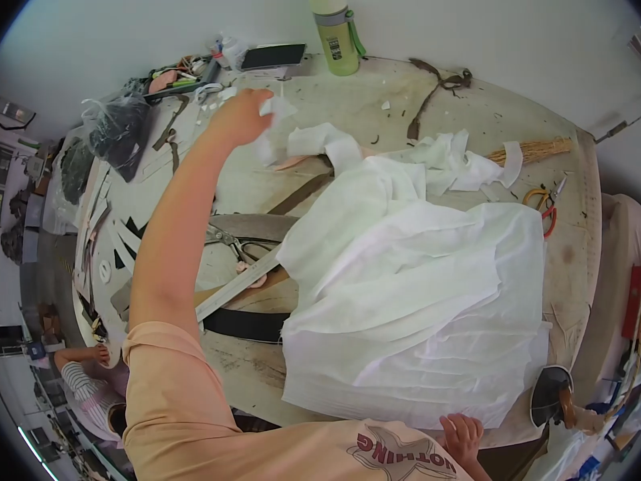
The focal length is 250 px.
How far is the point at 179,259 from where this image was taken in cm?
23.2

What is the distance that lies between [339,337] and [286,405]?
0.768 ft

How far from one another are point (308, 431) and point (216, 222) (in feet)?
1.415

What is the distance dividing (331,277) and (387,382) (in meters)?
0.241

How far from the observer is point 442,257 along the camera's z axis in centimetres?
39.4

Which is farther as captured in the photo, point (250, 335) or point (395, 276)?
point (250, 335)

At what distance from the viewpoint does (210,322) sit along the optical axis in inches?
27.88

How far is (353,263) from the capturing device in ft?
1.363

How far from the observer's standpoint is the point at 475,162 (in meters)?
0.374

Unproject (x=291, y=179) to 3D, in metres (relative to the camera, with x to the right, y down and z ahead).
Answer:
(-0.059, -0.123, 0.487)

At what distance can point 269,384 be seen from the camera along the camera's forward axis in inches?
18.55

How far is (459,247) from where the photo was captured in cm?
38.9

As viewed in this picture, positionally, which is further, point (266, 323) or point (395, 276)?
point (266, 323)

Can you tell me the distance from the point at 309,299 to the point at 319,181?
22.0 centimetres

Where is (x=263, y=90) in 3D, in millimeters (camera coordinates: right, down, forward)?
(-92, -236, 335)

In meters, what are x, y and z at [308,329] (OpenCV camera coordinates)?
(-0.022, 0.158, 0.420)

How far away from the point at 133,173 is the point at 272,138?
1.581 ft

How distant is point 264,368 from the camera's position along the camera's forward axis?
1.567ft

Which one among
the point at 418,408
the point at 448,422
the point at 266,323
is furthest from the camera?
the point at 266,323

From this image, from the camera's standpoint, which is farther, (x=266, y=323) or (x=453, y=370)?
(x=266, y=323)

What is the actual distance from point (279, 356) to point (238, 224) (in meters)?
0.286

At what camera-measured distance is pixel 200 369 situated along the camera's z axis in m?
0.205

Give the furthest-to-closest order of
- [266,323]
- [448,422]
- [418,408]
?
[266,323], [418,408], [448,422]
